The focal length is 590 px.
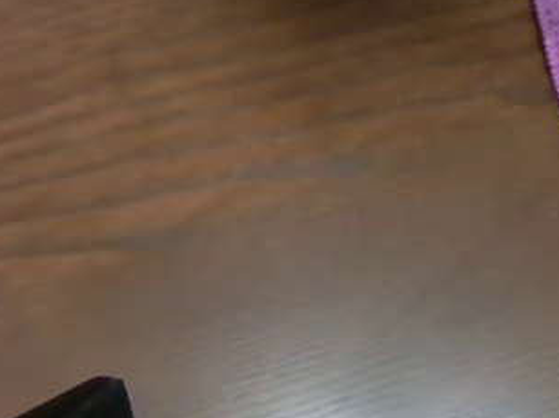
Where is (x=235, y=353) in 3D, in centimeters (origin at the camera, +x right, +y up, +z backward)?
(-1.7, -6.1, -25.8)

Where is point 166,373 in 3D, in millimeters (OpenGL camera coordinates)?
(-46, -69, -264)

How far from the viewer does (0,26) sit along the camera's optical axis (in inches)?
10.72

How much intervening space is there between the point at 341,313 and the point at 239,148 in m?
0.081

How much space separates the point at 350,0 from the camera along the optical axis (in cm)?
24.5

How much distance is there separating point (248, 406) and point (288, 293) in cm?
5.1

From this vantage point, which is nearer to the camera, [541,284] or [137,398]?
[541,284]

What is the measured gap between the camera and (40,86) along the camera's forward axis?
0.270 meters

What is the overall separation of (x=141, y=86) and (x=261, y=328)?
0.113 metres

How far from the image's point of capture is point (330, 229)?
249mm

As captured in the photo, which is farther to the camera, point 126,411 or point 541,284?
point 541,284

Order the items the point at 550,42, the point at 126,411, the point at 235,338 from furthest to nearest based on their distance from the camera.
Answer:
the point at 235,338
the point at 550,42
the point at 126,411

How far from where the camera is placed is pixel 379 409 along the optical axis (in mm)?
248

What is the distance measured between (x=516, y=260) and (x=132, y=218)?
162 mm

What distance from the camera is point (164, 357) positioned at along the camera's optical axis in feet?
0.865

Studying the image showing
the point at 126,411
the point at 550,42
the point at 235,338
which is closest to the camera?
the point at 126,411

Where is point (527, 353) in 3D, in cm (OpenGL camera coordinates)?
(10.4, -6.1, -23.5)

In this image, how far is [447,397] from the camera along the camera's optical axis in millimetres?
242

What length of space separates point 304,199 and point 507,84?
0.097m

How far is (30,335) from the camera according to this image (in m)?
0.274

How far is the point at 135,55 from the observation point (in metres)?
0.262

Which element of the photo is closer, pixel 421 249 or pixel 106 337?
pixel 421 249

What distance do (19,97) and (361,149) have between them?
0.145m
